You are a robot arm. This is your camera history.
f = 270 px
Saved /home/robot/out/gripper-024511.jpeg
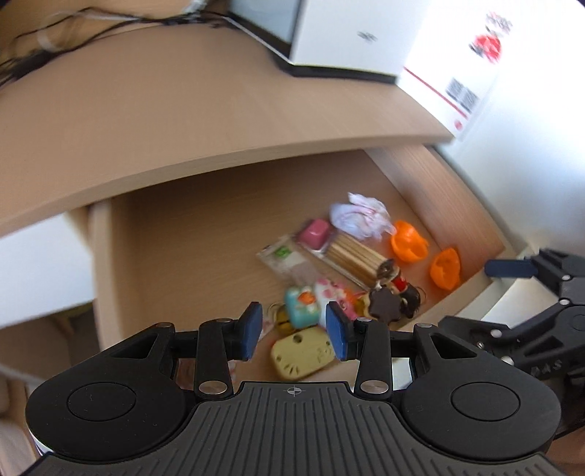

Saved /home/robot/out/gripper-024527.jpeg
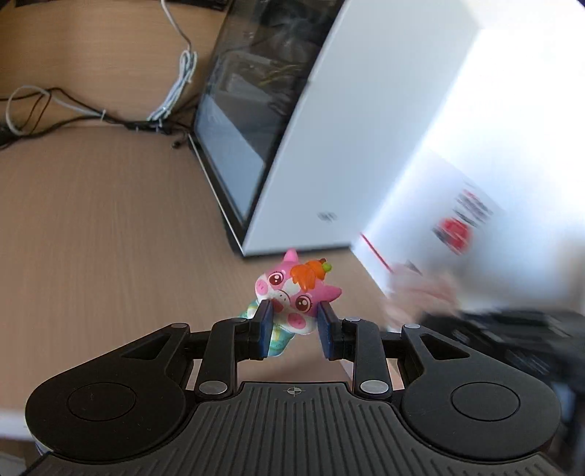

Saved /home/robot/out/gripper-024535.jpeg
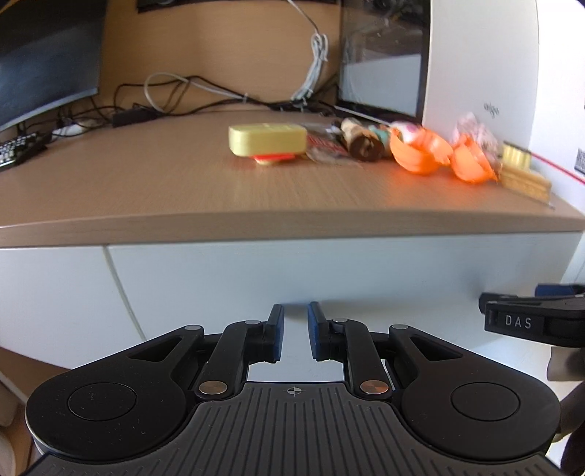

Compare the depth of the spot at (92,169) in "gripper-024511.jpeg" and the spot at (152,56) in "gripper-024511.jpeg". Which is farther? Of the spot at (92,169) in "gripper-024511.jpeg" and the spot at (152,56) in "gripper-024511.jpeg", the one sitting further away is the spot at (152,56) in "gripper-024511.jpeg".
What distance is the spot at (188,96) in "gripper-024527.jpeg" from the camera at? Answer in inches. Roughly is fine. Seen from the camera, the spot at (188,96) in "gripper-024527.jpeg" lies at a depth of 19 in.
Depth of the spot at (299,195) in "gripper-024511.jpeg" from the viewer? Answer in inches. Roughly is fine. The distance between the lens and the spot at (299,195) in "gripper-024511.jpeg" is 14 in.
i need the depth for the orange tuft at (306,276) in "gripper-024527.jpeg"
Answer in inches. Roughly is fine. The estimated depth of the orange tuft at (306,276) in "gripper-024527.jpeg" from the camera is 6 in.
